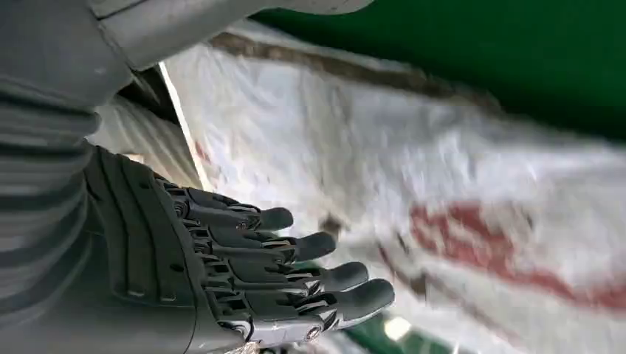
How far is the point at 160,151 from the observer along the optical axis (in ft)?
2.48

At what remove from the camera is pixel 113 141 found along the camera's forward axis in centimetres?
73.6
